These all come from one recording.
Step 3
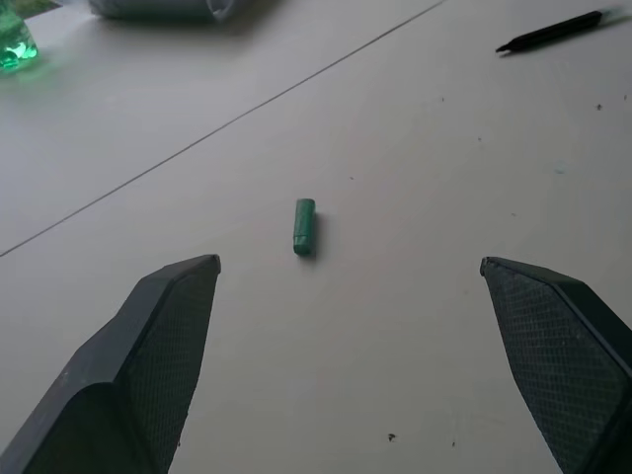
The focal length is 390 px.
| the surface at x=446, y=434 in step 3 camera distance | 13.1 cm. |
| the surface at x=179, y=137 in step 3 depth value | 25.5 cm. |
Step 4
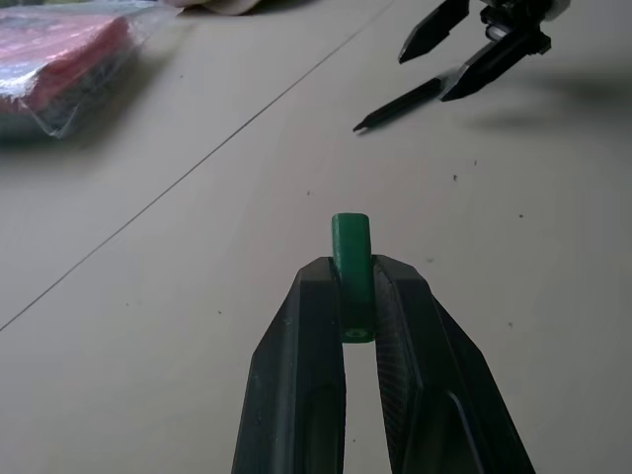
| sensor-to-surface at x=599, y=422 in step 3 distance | 6.1 cm. |
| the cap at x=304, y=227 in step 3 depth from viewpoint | 19.5 cm. |
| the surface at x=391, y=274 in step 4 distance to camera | 8.2 cm. |
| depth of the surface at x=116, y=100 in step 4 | 35.2 cm. |
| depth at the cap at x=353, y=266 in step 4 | 9.4 cm. |
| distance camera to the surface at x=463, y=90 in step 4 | 27.3 cm. |
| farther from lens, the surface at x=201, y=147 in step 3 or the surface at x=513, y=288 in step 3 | The surface at x=201, y=147 in step 3. |
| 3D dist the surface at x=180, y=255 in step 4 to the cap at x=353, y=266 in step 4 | 15.4 cm. |
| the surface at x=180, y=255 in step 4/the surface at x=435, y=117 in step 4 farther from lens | The surface at x=435, y=117 in step 4. |
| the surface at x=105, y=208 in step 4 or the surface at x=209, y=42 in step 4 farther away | The surface at x=209, y=42 in step 4. |
